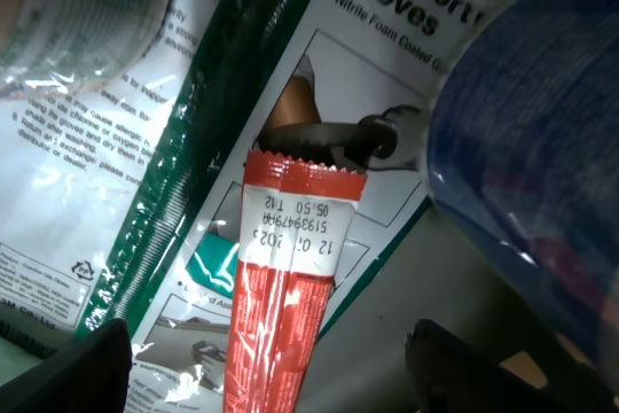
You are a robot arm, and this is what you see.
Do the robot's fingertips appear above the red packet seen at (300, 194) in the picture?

no

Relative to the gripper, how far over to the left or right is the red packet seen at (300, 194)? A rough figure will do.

right: 1 centimetre

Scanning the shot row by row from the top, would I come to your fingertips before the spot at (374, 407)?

yes

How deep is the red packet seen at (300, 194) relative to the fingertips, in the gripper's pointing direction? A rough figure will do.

3 centimetres

